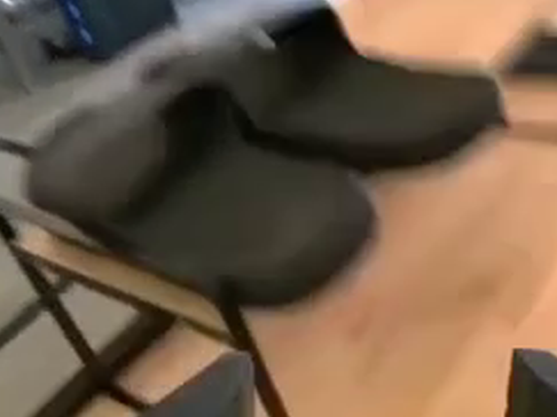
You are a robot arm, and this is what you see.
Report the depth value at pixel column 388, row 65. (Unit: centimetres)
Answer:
46.0 cm
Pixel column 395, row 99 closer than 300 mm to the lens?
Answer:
No
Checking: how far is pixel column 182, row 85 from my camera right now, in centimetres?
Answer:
43.9 cm
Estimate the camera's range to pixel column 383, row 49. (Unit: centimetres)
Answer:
56.0 cm
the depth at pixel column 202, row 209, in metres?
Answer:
0.390 m
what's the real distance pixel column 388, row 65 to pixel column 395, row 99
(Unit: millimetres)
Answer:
47 mm
